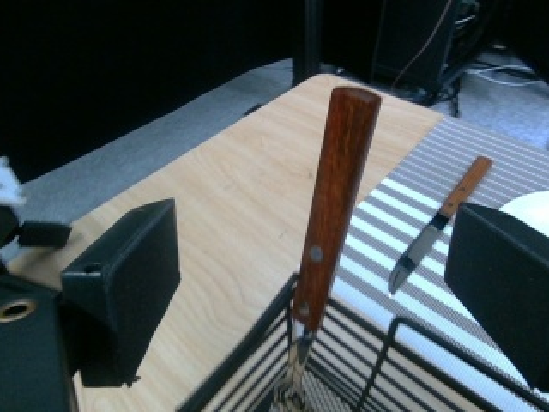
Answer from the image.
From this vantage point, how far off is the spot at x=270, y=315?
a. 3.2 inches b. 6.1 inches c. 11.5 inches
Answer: b
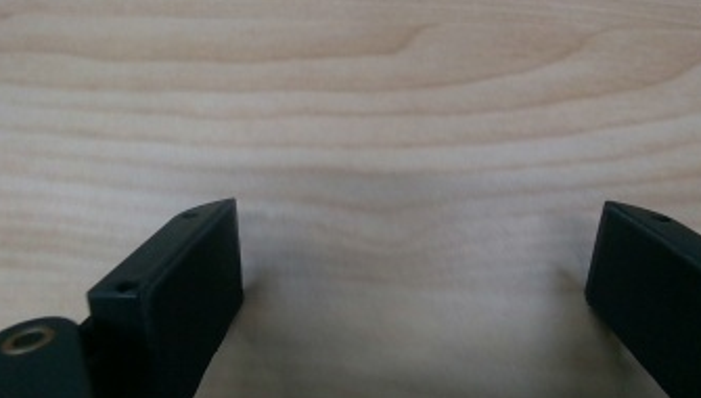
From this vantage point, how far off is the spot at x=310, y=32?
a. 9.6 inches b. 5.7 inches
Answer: b
